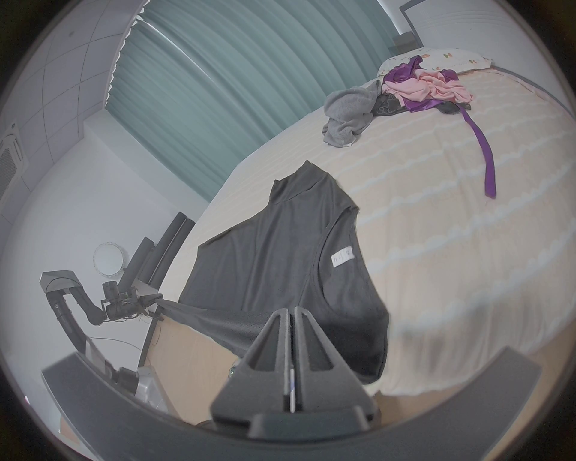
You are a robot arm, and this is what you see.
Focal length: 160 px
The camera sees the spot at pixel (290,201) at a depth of 37.6 cm.
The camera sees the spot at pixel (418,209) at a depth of 16.8 cm.
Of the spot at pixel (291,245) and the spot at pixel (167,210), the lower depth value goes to the spot at pixel (291,245).
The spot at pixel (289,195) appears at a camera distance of 39.0 cm.
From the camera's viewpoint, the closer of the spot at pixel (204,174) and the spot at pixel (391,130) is the spot at pixel (391,130).
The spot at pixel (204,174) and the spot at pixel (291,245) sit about 234.1 cm from each other.
